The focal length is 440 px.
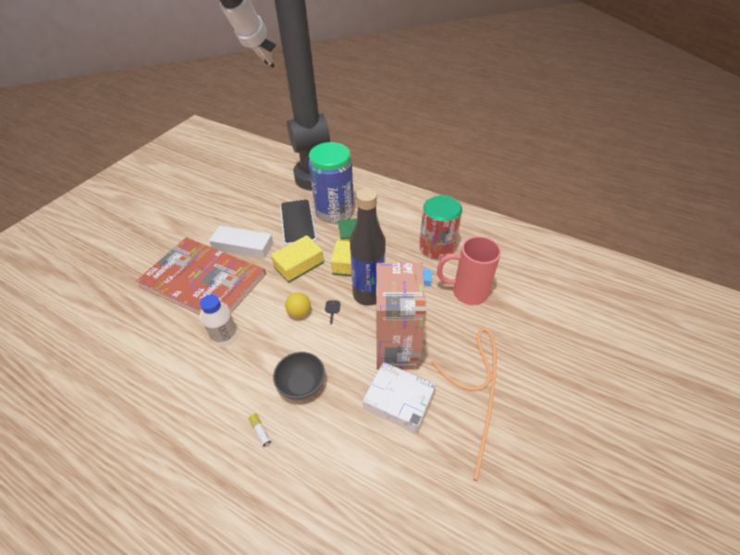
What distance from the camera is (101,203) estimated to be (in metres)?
1.010

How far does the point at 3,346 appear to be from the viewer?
2.466 ft

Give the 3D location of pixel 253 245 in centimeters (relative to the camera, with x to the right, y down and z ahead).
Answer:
(-23.2, -6.4, 87.3)

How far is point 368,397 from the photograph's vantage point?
0.652 meters

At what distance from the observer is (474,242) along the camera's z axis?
76.9cm

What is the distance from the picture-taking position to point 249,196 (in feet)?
3.350

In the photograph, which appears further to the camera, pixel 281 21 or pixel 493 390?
pixel 281 21

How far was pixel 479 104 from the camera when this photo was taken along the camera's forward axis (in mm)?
2583

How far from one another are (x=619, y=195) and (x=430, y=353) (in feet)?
5.614

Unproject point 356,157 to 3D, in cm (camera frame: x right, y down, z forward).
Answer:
(-6.8, -60.9, 222.2)

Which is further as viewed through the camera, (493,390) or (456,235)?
(456,235)

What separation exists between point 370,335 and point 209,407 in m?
0.281

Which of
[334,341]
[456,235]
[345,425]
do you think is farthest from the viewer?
[456,235]

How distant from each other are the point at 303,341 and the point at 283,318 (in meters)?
0.065

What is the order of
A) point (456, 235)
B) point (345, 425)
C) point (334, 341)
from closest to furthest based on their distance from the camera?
point (345, 425)
point (334, 341)
point (456, 235)

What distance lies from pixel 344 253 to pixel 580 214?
4.822 feet

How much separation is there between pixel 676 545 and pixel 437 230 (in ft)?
1.852

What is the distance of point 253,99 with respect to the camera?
264.7cm

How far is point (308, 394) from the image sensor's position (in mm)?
654

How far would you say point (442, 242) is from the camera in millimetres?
839

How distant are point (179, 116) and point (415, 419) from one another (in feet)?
8.181

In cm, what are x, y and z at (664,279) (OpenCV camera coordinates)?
(56.5, 0.4, 83.9)
